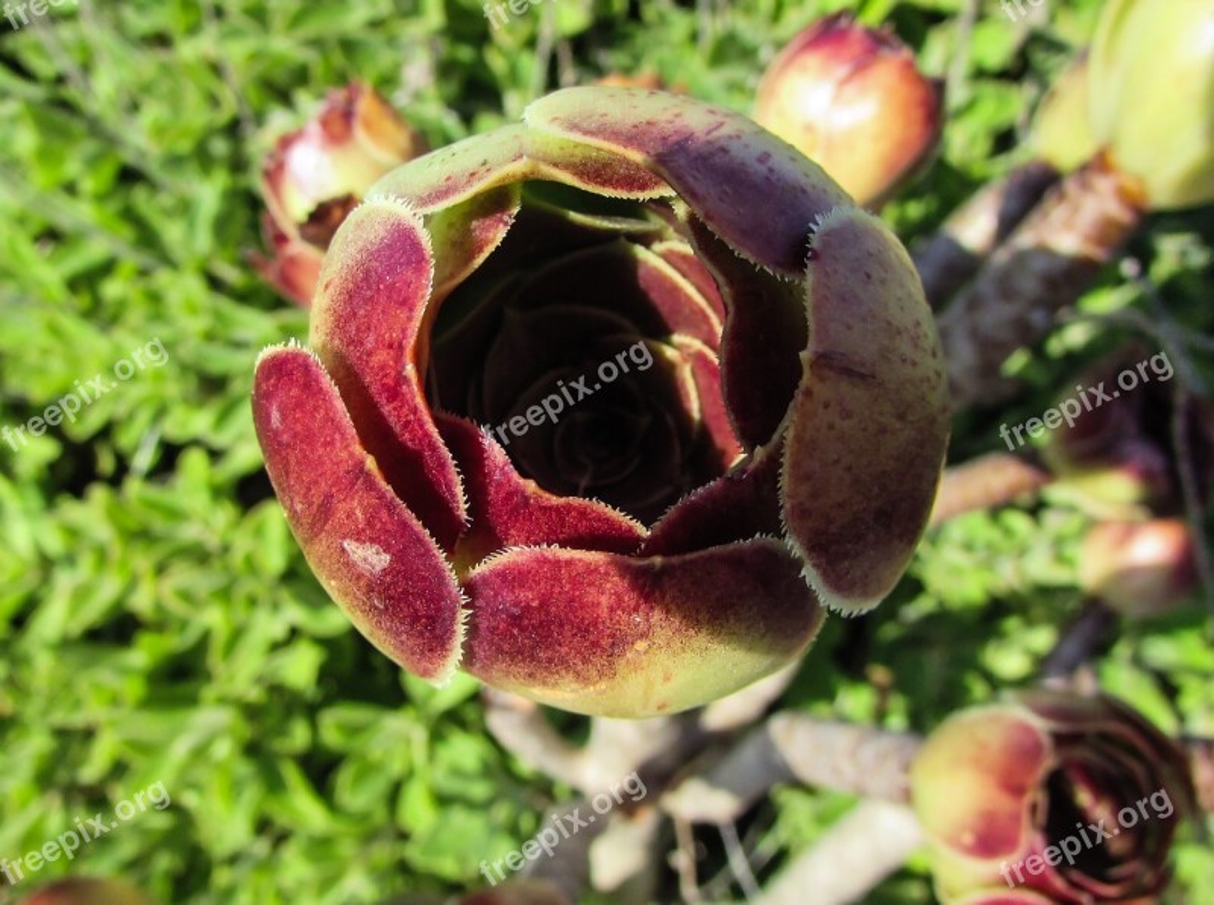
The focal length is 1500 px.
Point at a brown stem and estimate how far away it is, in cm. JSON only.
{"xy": [798, 764], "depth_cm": 26.5}
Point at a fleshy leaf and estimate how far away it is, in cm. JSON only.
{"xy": [864, 415], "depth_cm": 16.7}
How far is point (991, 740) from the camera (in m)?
0.228
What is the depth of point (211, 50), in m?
0.317
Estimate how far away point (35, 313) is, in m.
0.298
